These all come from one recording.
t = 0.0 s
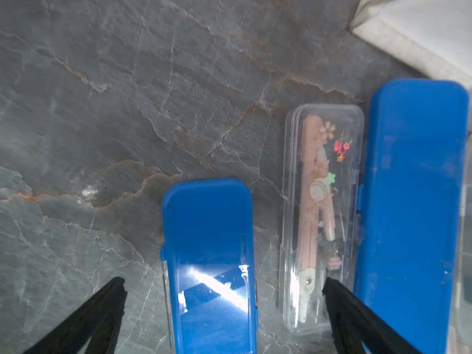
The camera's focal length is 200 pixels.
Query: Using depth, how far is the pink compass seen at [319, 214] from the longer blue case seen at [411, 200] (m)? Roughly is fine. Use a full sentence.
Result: The actual distance between the pink compass seen at [319, 214] and the longer blue case seen at [411, 200] is close to 0.05 m.
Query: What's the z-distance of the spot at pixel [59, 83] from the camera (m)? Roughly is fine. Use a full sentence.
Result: The range from the camera to the spot at pixel [59, 83] is 0.09 m.
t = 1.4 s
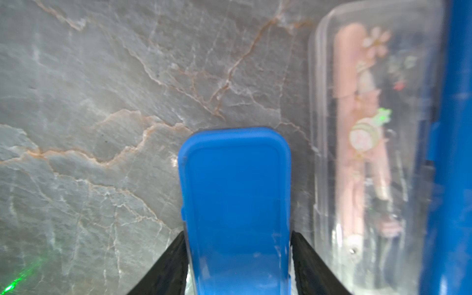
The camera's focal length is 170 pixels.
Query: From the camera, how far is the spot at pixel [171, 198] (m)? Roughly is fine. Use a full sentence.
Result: The spot at pixel [171, 198] is at a depth of 0.09 m.
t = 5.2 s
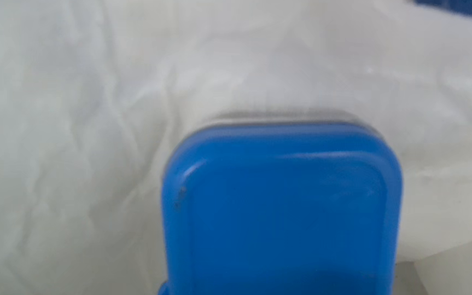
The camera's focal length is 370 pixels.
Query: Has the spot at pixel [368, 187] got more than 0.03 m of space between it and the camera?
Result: Yes.
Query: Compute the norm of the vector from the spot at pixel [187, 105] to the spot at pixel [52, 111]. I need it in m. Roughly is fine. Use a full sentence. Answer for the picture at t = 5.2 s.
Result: The spot at pixel [187, 105] and the spot at pixel [52, 111] are 0.02 m apart.
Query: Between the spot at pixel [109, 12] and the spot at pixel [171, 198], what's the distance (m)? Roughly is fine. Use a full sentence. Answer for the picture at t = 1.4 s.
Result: A string stretched from the spot at pixel [109, 12] to the spot at pixel [171, 198] would measure 0.09 m.
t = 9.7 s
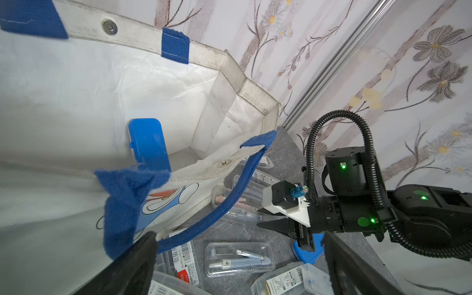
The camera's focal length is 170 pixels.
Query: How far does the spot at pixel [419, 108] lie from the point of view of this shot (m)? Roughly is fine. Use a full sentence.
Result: From the lens, the spot at pixel [419, 108] is about 0.51 m away.
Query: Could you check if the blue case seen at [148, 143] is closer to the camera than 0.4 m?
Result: Yes.
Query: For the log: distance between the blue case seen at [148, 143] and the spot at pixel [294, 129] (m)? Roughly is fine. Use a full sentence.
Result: The Euclidean distance from the blue case seen at [148, 143] to the spot at pixel [294, 129] measures 0.71 m.
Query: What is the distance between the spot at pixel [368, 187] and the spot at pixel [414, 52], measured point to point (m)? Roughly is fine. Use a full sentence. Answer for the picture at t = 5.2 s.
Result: In the real scene, the spot at pixel [368, 187] and the spot at pixel [414, 52] are separated by 0.02 m, point to point.
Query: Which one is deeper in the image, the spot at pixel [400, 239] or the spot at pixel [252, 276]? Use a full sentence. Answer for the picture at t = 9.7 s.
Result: Of the spot at pixel [252, 276] and the spot at pixel [400, 239], the one with the larger depth is the spot at pixel [252, 276].
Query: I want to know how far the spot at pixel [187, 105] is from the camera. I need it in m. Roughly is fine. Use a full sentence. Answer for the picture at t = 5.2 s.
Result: Seen from the camera, the spot at pixel [187, 105] lies at a depth of 0.07 m.
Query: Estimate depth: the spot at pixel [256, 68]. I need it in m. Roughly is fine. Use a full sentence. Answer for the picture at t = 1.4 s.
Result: The photo places the spot at pixel [256, 68] at a depth of 0.08 m.
